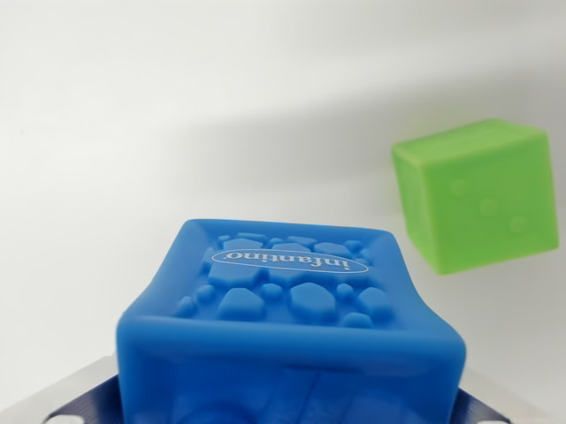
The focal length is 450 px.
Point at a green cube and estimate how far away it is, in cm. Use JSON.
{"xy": [476, 180], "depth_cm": 18.6}
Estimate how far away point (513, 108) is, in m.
0.23
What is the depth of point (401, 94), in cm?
22.7
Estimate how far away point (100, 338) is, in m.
0.27
